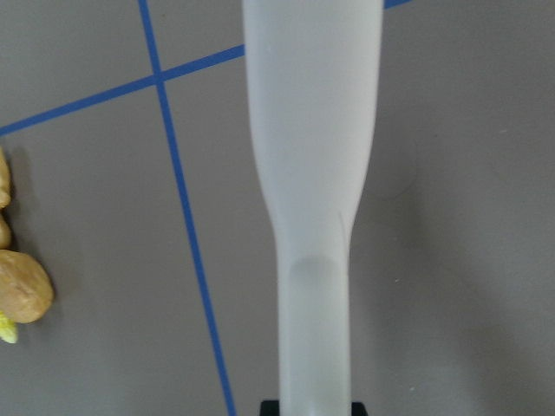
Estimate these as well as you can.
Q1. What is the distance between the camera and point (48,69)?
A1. 45.6 cm.

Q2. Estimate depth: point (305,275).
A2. 15.3 cm.

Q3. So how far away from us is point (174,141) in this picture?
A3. 41.4 cm.

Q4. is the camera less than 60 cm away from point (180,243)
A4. Yes.

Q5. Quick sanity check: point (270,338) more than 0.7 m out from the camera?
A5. No.

